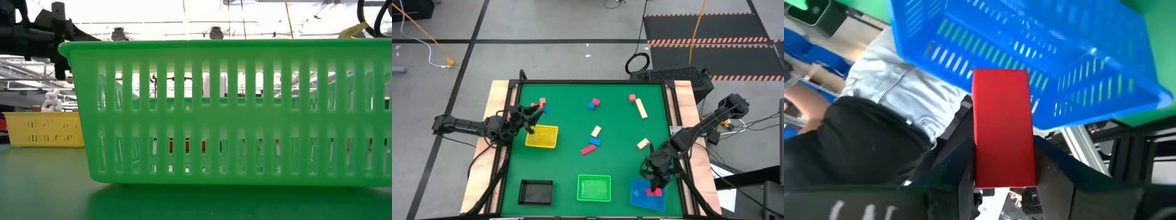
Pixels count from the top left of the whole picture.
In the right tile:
Question: Is the red block at (x=1002, y=134) nearer the camera than the surface at (x=988, y=65), or is it the reverse?
Answer: red block at (x=1002, y=134)

Question: How far would I have to move to get from the red block at (x=1002, y=134) to the surface at (x=1032, y=148) in a straight line, in inches? Digits only.
Answer: 0.6

Question: Tell me the distance from the viewpoint to the surface at (x=948, y=66). Use inches. Digits only.
Answer: 6.9

Question: Could you check if the surface at (x=978, y=88) is closer to the camera than 3 inches?
Answer: nope

Question: Depth to the surface at (x=1125, y=131), please. Use inches. Digits only.
Answer: 8.9

Question: Depth of the surface at (x=1032, y=148) from the viewer, in inches? Digits only.
Answer: 3.7

